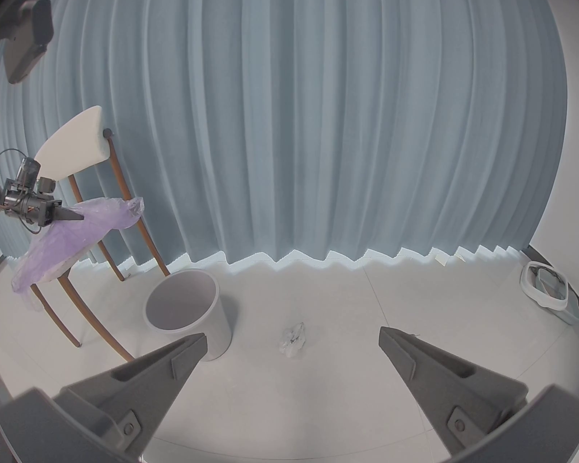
what is distance of pixel column 170, row 235 to the camera
Report lengths in millimeters.
Answer: 864 millimeters.
Tell me whether pixel column 304, row 392 is closer to the camera than pixel column 224, row 327.
Answer: Yes.
Looking at this photo, what's the depth of pixel column 222, row 230, in millimeters?
Answer: 776 millimeters.
If I'm looking through this camera, how far away is pixel column 253, row 195, in millimeters?
Answer: 794 millimeters.
I want to know how far pixel column 170, row 235 is from pixel column 222, row 230. Report lengths in millimeters.
Answer: 331 millimeters.
What's the spatial distance between pixel column 224, row 327 and pixel column 304, row 392, in millimeters?
Answer: 306 millimeters.
